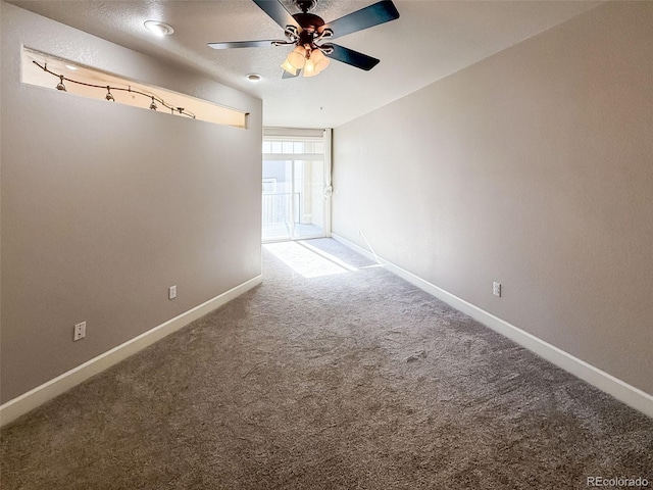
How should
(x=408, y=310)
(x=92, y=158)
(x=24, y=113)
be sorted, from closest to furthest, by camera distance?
(x=24, y=113)
(x=92, y=158)
(x=408, y=310)

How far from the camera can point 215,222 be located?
3.72 metres

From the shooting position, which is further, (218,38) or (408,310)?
(408,310)

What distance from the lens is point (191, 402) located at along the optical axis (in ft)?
7.24

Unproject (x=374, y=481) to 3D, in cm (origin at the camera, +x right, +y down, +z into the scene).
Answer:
(23, 111, 163)

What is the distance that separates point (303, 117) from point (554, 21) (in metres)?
4.19

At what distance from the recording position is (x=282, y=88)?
3.93m

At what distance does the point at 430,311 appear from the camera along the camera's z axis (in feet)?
12.2

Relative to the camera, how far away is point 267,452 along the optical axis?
1797mm

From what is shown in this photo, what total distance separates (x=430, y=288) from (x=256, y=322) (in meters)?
2.15

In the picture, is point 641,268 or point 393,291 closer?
point 641,268

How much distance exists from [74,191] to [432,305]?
3.44 metres

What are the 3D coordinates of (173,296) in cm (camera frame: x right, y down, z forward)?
(-143, 48, 325)

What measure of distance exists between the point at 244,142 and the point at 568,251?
11.1 feet

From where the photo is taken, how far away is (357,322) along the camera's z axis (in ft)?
11.4

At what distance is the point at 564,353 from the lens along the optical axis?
8.54ft

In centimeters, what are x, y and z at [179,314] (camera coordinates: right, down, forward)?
(-141, 67, 332)

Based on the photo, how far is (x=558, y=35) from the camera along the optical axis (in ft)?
8.07

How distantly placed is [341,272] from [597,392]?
3379 mm

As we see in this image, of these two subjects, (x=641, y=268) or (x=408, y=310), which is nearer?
(x=641, y=268)

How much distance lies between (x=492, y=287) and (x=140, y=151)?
3325 millimetres

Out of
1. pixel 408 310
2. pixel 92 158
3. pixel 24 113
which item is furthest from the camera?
pixel 408 310

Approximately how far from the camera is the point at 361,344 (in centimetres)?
300
